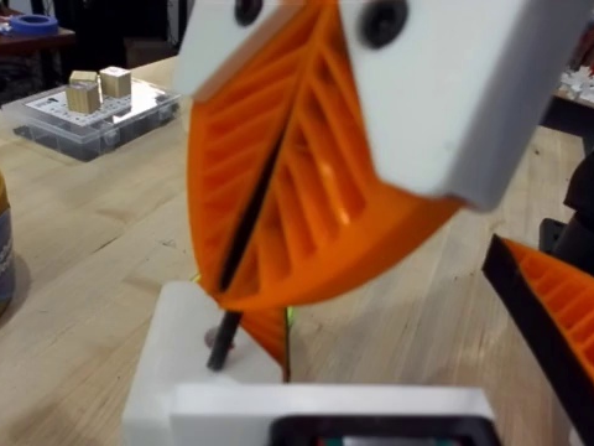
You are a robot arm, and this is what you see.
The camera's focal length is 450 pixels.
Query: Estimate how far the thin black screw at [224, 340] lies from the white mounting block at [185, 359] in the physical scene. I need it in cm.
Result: Straight line: 1.7cm.
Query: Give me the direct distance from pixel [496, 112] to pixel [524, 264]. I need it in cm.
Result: approx 7.3cm
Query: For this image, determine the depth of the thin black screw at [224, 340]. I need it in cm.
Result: Roughly 14.6cm from the viewpoint.
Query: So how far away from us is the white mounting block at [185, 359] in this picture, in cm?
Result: The white mounting block at [185, 359] sits about 13.2cm away.
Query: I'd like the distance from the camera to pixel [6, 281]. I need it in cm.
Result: Maybe 31.4cm.
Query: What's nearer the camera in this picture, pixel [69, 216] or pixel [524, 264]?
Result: Pixel [524, 264] sits closer.
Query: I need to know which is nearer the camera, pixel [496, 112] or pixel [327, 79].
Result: The closer one is pixel [496, 112].
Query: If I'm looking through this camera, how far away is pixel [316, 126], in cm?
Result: It's 11.8cm away.
